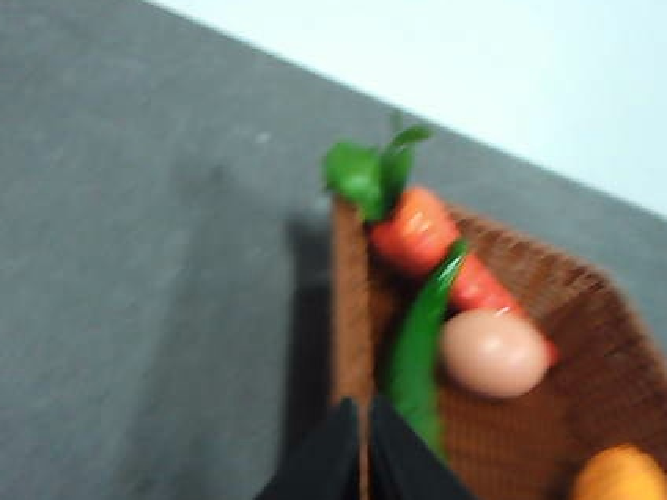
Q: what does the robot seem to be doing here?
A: it seems to be picking food items out of a basket or putting them in.
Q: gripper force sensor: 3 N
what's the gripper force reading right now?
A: the gripper force reads 3 N.
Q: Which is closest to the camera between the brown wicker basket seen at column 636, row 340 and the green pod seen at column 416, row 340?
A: The green pod
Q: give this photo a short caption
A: toy-like veggies and an egg in a woven basket
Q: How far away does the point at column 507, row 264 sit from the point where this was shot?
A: 45.3 centimetres
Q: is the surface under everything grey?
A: yes, it's a grey surface.
